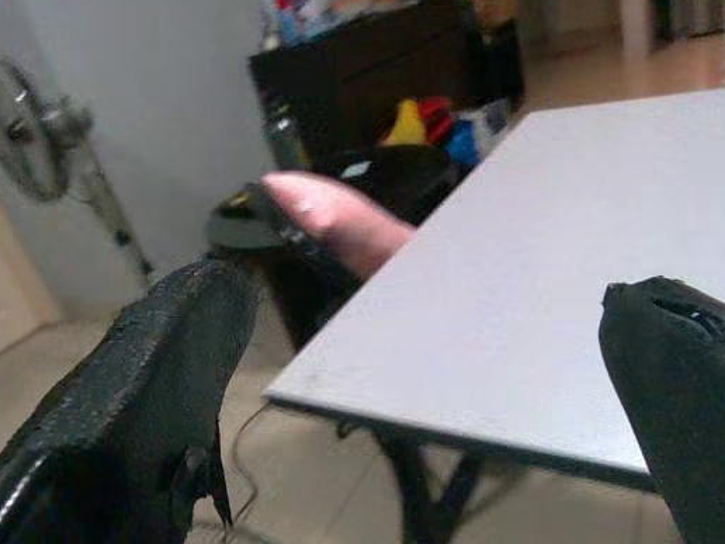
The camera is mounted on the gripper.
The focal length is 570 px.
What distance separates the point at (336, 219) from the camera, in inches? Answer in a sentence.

The camera is separated from the point at (336, 219) by 35.4 in.

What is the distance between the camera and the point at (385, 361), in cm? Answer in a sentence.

The camera sees the point at (385, 361) at a depth of 43.4 cm.

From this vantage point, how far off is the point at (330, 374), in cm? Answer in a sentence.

The point at (330, 374) has a depth from the camera of 44.0 cm.

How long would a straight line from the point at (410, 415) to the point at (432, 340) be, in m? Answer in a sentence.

The vector from the point at (410, 415) to the point at (432, 340) has a length of 0.080 m.

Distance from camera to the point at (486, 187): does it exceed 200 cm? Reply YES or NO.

NO.

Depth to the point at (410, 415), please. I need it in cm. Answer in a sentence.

The depth of the point at (410, 415) is 37.5 cm.

